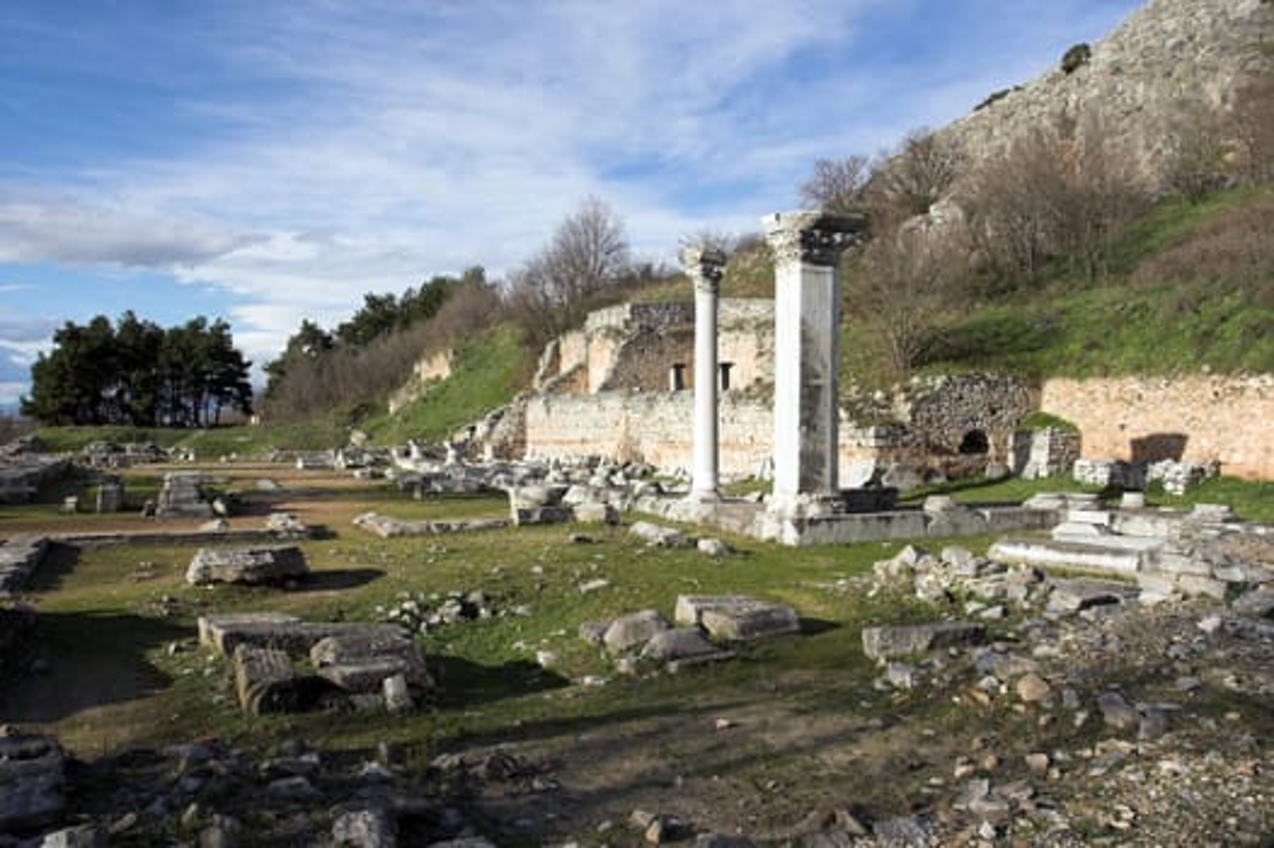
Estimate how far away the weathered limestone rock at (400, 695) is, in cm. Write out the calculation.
Opposite edges: (398, 673), (398, 713)
Physical size ≈ 28.3 cm
Apparent size = 713 − 673 = 40 px
Focal length ≈ 950 px
Distance = focal length × physical size / apparent size = 950 × 28.3 / 40 = 672.1 cm
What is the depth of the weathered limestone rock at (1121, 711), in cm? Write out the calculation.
Opposite edges: (1099, 711), (1137, 711)
Physical size ≈ 23.4 cm
Apparent size = 1137 − 1099 = 38 px
Distance = focal length × physical size / apparent size = 950 × 23.4 / 38 = 585.0 cm
